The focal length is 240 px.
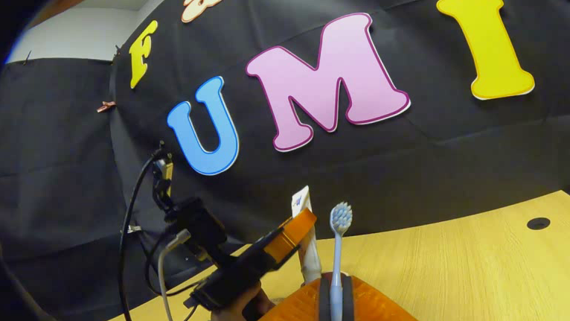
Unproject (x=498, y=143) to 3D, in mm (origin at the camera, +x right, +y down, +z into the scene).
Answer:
(441, -51, 351)

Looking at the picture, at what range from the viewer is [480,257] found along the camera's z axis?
0.27m

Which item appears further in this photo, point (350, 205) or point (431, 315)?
point (350, 205)

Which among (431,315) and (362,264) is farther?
(362,264)

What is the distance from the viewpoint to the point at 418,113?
434mm

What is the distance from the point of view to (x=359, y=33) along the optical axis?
44.9 cm

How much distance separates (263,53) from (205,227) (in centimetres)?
52.4

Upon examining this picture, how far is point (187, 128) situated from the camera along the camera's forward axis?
77.9 centimetres

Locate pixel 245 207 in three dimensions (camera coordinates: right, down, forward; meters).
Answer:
(-0.140, 0.178, 0.799)

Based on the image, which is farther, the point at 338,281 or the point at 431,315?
the point at 431,315

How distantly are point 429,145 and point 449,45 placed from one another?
25.9 cm

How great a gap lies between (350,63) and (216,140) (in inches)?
18.42

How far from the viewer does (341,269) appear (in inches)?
18.51

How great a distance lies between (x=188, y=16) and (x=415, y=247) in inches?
43.92

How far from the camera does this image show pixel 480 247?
11.68 inches

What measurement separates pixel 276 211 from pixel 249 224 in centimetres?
15.5

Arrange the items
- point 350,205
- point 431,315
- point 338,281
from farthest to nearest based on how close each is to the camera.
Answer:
1. point 350,205
2. point 431,315
3. point 338,281

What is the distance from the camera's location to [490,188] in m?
0.39

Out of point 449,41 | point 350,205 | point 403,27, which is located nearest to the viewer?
point 449,41

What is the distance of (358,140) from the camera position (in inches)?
20.46

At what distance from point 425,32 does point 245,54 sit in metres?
0.47

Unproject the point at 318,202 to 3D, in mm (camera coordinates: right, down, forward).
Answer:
(89, 129, 641)

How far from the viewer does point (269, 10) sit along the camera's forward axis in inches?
21.52
